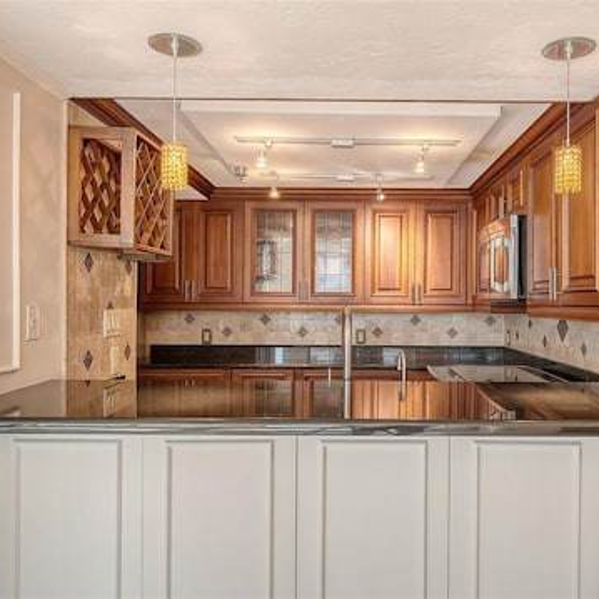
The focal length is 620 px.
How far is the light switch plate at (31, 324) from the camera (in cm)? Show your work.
Edges: (32, 303), (32, 341)
Real size ≈ 12.8 cm
Size in the image = 341 − 303 = 38 px
Distance from the camera = focal length × real size / size in the image = 620 × 12.8 / 38 = 208.8 cm
